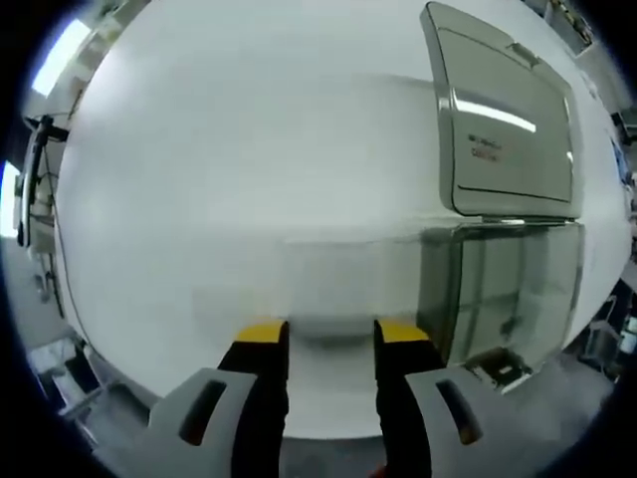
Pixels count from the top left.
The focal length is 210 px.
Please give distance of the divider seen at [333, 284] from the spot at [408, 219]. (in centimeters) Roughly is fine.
6
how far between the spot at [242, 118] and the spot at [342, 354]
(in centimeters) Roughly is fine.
18
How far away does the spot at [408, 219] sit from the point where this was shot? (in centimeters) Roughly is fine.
12
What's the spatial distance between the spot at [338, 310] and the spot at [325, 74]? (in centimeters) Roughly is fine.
16
